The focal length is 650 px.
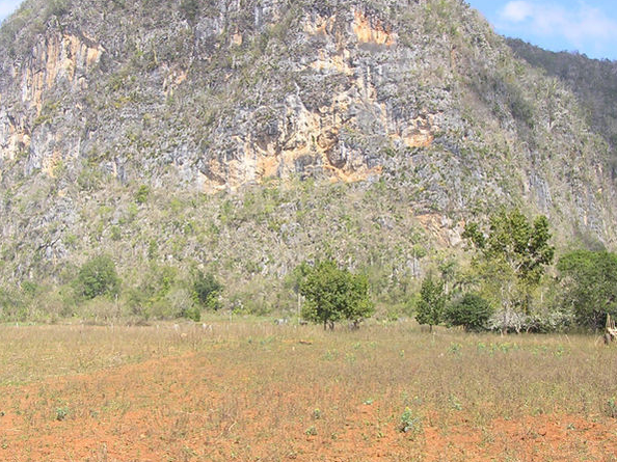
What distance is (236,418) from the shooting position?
42.0 feet

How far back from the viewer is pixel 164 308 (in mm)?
53899

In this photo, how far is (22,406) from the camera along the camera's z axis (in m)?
15.1

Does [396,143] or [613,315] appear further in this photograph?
[396,143]

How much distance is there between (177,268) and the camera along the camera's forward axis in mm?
63890

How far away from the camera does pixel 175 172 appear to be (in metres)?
72.6

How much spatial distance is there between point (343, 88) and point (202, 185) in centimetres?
1850

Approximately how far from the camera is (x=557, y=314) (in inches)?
1299

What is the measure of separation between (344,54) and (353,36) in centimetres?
226

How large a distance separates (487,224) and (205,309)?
2767 centimetres

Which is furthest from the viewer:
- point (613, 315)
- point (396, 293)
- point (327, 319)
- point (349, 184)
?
point (349, 184)

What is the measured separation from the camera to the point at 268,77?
72.3 meters

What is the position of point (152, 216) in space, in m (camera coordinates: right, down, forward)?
(-16.69, -1.56, 69.25)

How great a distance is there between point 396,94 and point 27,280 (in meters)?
43.8

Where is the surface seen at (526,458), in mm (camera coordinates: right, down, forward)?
(3154, 3295, 9743)

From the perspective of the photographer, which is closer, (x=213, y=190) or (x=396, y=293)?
(x=396, y=293)

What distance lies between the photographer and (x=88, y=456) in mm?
10748

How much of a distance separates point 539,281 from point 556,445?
24.5 metres

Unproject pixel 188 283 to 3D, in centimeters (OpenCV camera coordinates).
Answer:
(-1116, 491, 6068)

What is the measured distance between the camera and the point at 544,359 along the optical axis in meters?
19.1

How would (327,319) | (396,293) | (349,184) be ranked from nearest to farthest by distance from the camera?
(327,319), (396,293), (349,184)

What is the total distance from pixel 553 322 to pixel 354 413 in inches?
896
